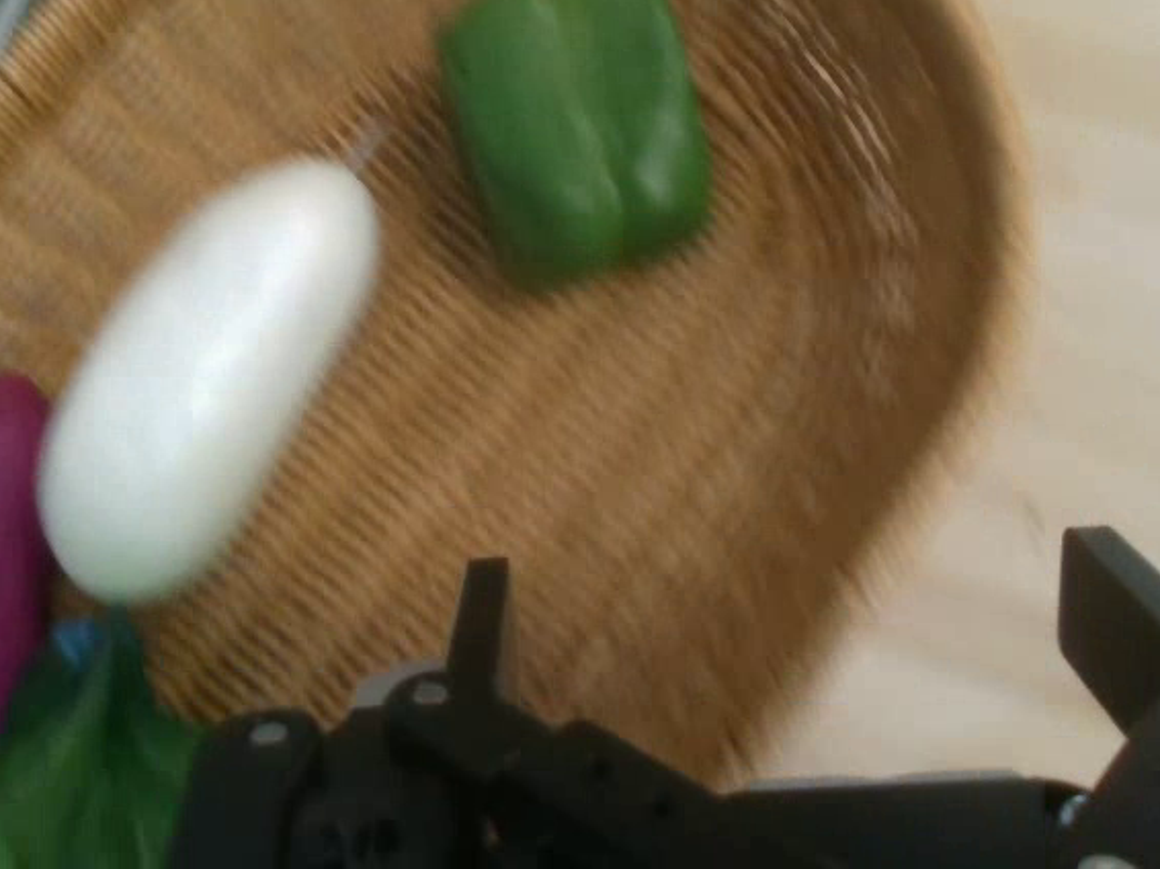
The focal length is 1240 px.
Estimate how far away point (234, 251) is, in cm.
31.9
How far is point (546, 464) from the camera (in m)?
0.349
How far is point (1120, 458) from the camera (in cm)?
33.7
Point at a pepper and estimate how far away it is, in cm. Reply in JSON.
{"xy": [568, 85], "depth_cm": 31.5}
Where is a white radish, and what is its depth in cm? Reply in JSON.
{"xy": [181, 406], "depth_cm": 30.8}
